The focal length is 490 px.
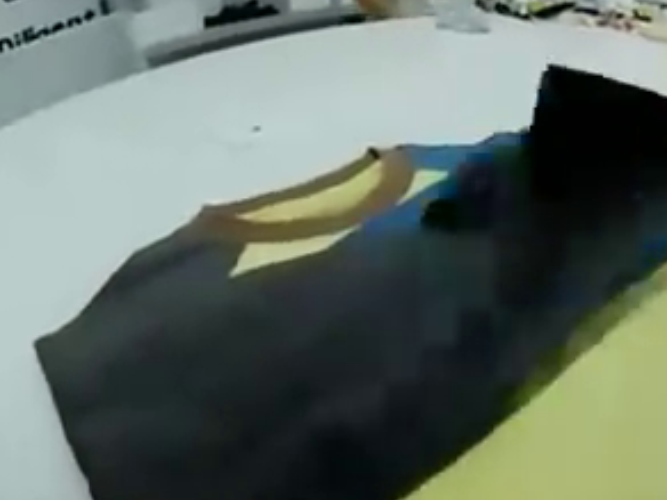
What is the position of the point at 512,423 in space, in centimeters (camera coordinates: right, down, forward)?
(5.7, 5.4, 13.9)

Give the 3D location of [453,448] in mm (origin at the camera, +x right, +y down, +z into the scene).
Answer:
(36, 59, 134)

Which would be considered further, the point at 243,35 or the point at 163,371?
the point at 243,35

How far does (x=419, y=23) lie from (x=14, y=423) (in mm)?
1079

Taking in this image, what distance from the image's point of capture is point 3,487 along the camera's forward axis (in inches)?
5.21

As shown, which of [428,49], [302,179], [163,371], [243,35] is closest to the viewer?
[163,371]

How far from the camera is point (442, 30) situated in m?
0.888

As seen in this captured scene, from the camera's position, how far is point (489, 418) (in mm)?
141

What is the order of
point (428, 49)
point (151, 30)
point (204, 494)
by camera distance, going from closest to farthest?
point (204, 494) < point (428, 49) < point (151, 30)

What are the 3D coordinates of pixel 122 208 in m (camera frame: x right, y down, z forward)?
(-0.145, -0.031, 0.311)

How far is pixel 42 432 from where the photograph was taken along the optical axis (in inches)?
6.08

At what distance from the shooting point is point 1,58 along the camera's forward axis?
0.766 m

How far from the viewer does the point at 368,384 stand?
0.155m

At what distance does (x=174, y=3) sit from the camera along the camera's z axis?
1.798m

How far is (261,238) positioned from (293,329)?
76mm

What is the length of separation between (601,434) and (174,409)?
141 mm

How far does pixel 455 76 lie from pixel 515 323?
43.0 cm

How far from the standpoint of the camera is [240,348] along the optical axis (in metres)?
0.175

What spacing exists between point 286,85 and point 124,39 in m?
0.607

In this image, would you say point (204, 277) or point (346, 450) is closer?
point (346, 450)

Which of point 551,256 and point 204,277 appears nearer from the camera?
point 551,256

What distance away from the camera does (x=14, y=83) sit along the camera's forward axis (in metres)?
0.798

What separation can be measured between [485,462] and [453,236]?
0.388 feet
